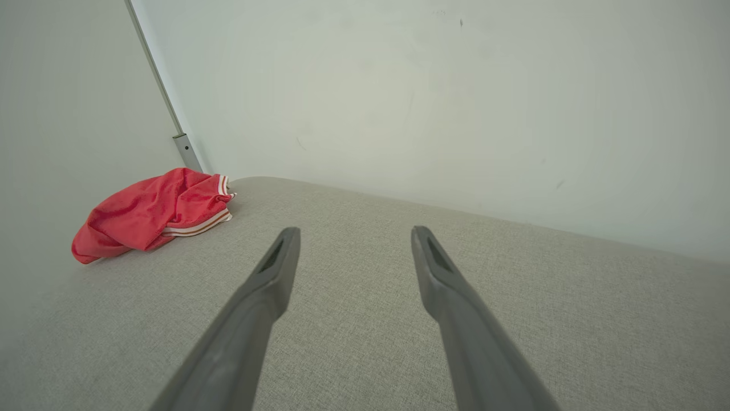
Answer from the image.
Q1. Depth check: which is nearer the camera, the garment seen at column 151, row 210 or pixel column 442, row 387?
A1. pixel column 442, row 387

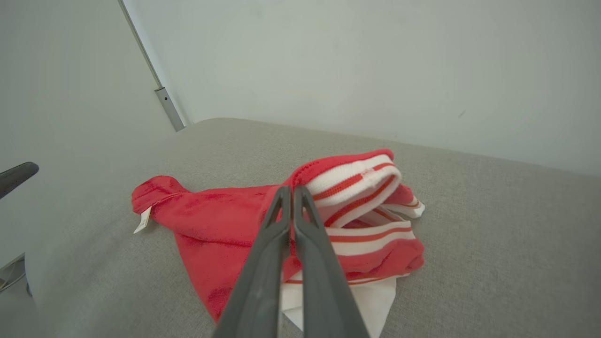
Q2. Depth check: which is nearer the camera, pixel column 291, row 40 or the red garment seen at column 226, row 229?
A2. red garment seen at column 226, row 229

